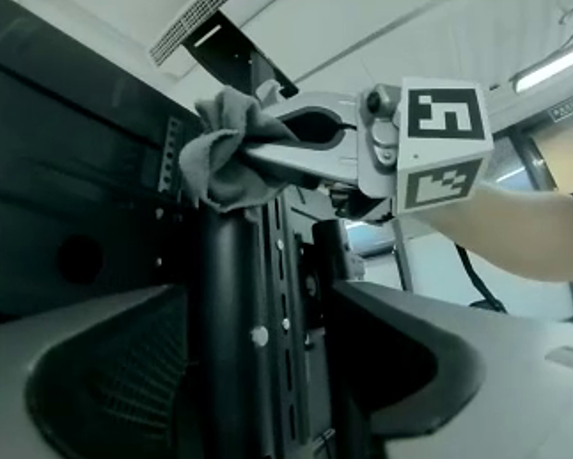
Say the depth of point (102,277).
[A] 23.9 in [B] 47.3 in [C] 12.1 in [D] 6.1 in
D
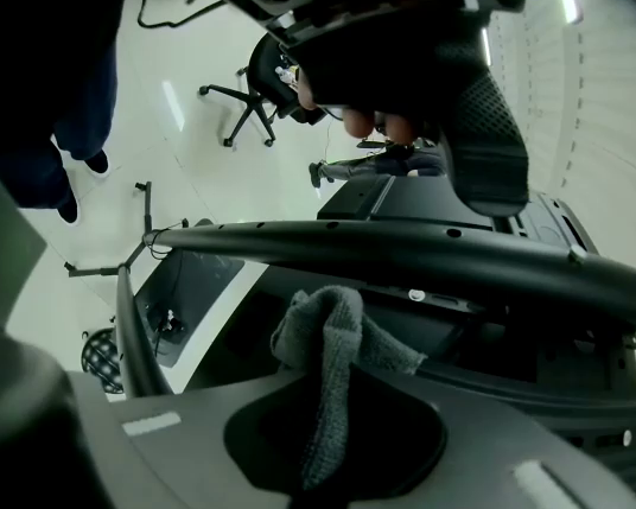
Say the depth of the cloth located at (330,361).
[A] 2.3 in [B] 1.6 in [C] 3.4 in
C
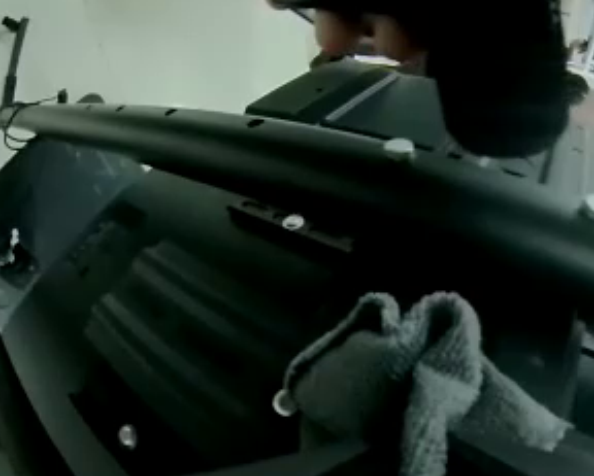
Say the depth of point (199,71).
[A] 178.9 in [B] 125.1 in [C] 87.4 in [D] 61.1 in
D
